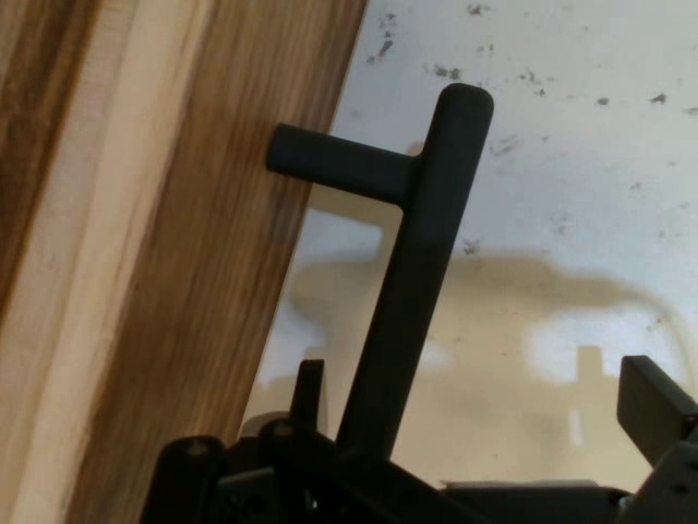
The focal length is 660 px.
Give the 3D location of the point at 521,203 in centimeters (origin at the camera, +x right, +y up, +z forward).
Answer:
(6.2, 2.1, 23.7)

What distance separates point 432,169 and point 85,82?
0.086 metres

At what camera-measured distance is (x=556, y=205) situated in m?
0.234

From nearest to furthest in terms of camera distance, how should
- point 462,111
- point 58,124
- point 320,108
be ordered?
point 58,124 → point 462,111 → point 320,108

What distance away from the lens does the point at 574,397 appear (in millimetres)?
228

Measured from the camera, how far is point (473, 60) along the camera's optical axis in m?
0.245

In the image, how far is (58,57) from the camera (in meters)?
0.127

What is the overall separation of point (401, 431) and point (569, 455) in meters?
0.057

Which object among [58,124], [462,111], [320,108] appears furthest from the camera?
[320,108]

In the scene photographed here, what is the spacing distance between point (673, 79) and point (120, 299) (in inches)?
7.84

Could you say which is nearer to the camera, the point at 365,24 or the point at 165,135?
the point at 165,135

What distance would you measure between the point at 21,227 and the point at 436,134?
0.101 metres

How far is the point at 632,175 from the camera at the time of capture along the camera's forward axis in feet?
0.756

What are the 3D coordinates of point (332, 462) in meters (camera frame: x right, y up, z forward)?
(-0.003, -0.034, 0.112)

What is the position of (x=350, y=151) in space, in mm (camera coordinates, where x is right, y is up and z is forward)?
(0, 30, 180)

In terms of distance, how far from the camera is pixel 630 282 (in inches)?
8.96

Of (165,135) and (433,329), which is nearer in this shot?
(165,135)

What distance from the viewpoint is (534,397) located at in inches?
9.06

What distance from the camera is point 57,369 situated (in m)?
0.131

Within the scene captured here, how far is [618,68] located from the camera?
235mm

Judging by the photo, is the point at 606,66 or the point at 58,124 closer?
the point at 58,124

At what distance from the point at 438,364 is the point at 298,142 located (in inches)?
3.95
